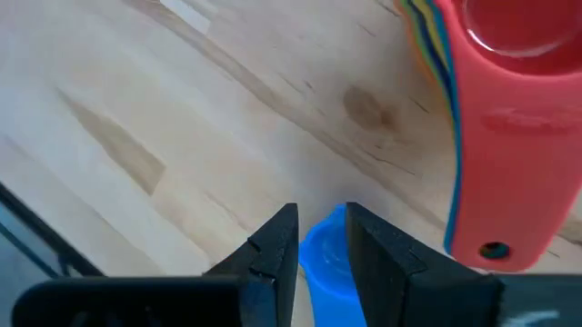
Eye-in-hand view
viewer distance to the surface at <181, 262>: 24 cm
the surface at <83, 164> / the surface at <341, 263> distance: 22 cm
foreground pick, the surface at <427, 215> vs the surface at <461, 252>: the surface at <461, 252>
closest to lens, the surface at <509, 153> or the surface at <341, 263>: the surface at <509, 153>
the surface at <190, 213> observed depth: 22 cm
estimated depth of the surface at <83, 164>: 24 cm
